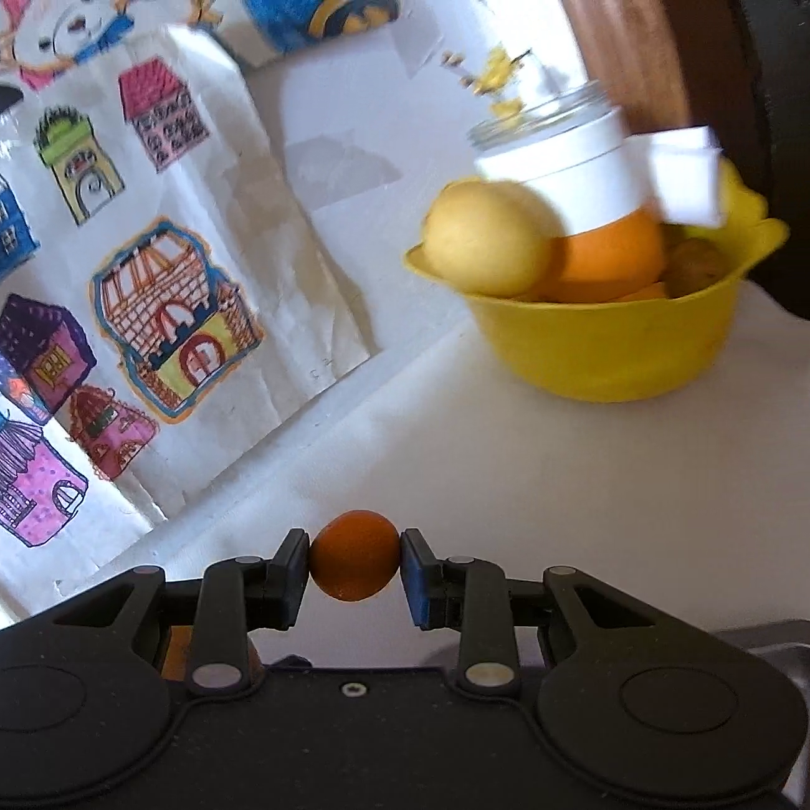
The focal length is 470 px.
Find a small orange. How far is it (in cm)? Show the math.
Position in the image: (354, 555)
Opposite edges: (319, 586), (392, 525)
Span in pixels = √((392 - 319)² + (586 - 525)²) = 95 px
True span ≈ 3.0 cm
Distance from the camera = focal length × true span / span in pixels = 470 × 3.0 / 95 = 14.8 cm
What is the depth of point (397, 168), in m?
0.274
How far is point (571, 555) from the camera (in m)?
0.197
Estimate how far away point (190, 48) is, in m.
0.171
